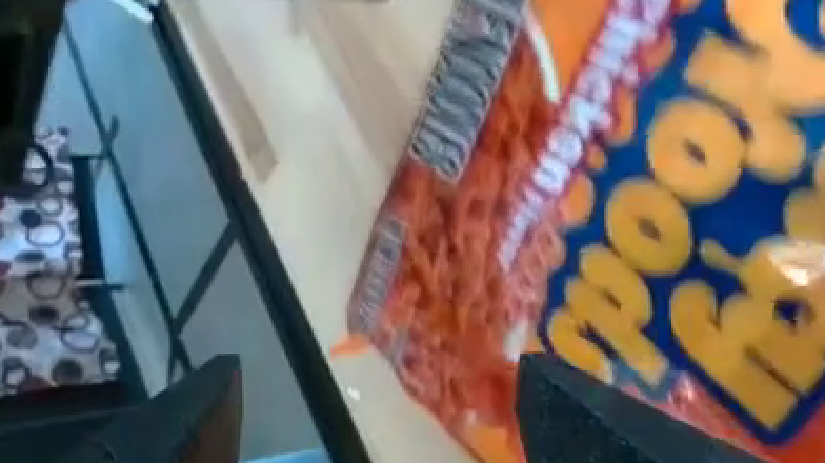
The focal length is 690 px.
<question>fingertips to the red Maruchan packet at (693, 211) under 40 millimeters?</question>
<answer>no</answer>
